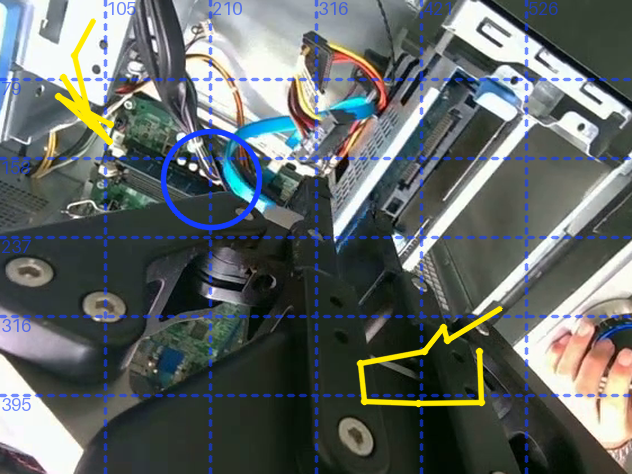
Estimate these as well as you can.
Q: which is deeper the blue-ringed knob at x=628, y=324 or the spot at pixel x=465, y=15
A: blue-ringed knob at x=628, y=324
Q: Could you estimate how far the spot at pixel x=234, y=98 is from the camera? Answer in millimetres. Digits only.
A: 309
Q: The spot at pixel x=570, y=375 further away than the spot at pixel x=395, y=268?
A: yes
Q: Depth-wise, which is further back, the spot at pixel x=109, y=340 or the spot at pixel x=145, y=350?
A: spot at pixel x=145, y=350
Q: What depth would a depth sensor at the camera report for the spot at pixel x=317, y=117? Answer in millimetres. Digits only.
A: 184
